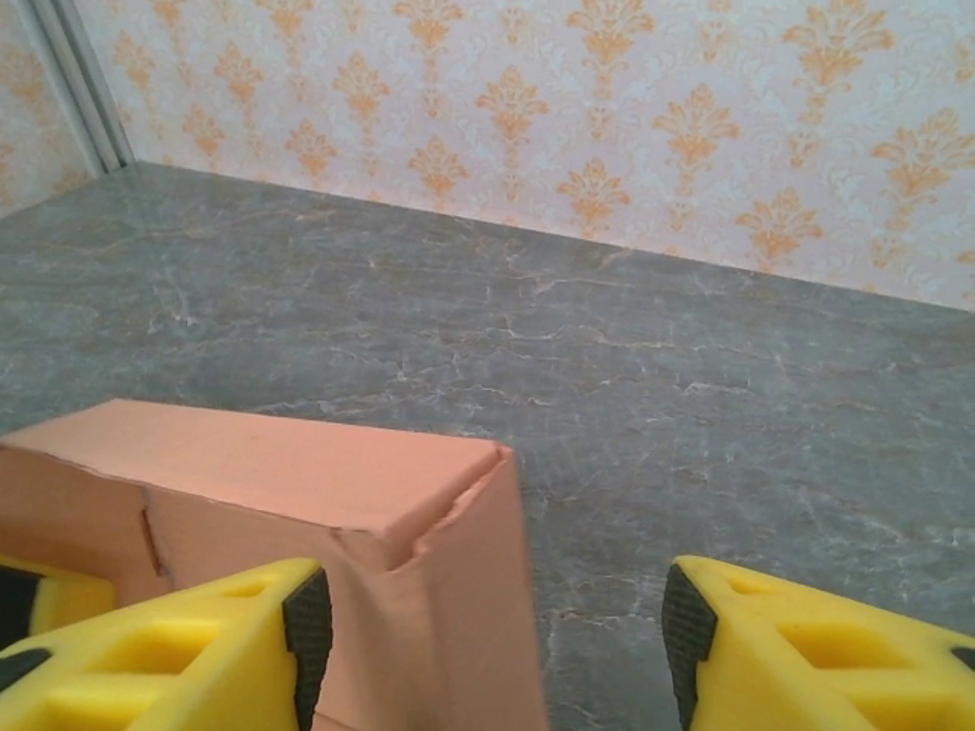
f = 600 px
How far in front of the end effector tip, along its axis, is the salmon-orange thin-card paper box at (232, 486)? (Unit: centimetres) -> 2.9 cm
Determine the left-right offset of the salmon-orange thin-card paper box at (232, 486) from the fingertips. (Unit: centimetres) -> Left 5.4 cm
